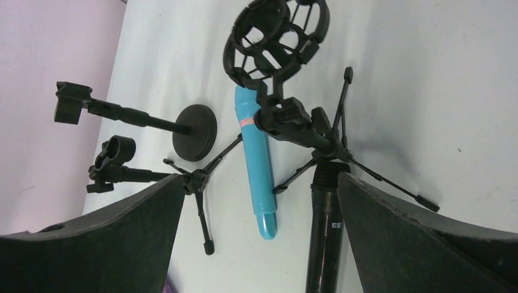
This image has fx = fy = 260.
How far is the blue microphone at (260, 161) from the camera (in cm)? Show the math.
Actual size ≈ 3.5 cm
Edge pixels: (246, 164), (269, 160)
Size in pixels = √((269 − 246)² + (164 − 160)²) = 23 px
Depth = focal length × actual size ÷ size in pixels = 260 × 3.5 ÷ 23 = 39.6 cm
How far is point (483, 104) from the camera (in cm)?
26.6
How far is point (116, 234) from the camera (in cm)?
7.9
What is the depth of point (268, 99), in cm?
18.6
